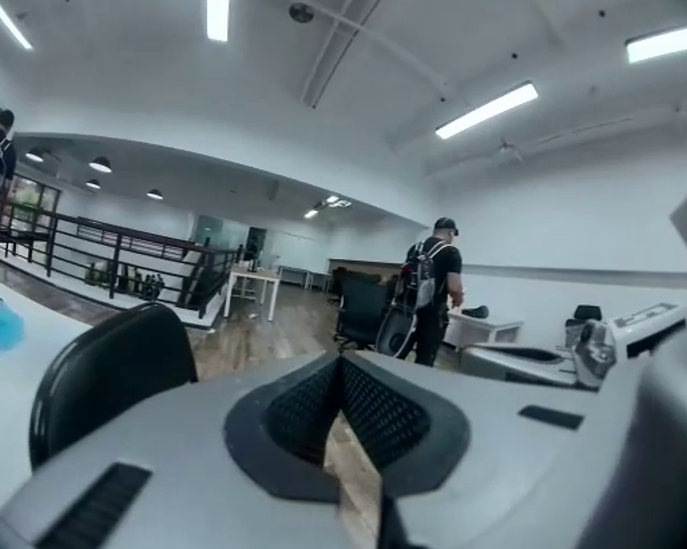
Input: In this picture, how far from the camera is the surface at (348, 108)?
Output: The camera is 257 cm from the surface at (348, 108).
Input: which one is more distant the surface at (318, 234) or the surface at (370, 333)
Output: The surface at (318, 234) is more distant.
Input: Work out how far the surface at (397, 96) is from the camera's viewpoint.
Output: Somewhere near 217 cm.
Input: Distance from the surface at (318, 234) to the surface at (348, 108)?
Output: Around 398 cm, point to point.
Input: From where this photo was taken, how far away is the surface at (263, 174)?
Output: The surface at (263, 174) sits about 257 cm away.
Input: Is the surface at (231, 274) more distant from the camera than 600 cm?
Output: no
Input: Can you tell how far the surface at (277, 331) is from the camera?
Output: About 288 cm from the camera.
